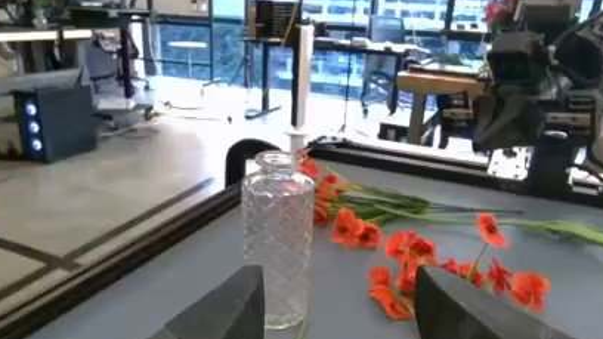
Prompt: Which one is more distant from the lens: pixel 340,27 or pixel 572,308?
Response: Pixel 340,27.

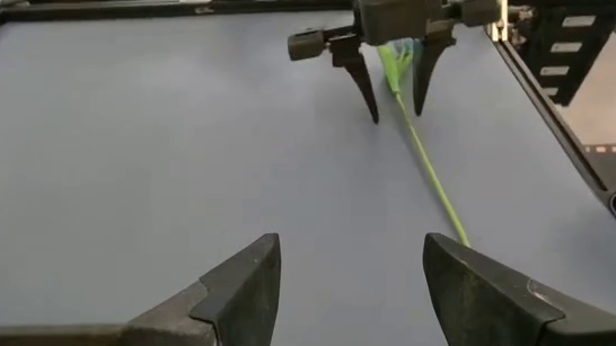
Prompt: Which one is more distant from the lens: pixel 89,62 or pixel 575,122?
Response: Pixel 575,122.

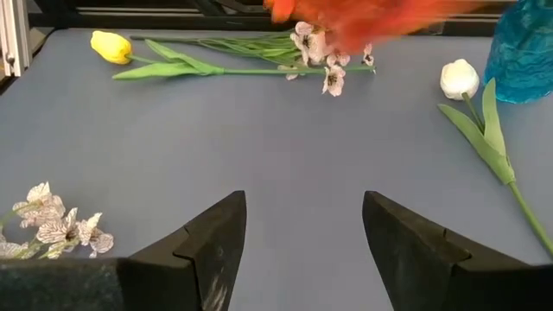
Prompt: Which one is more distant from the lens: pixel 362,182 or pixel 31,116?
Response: Pixel 31,116.

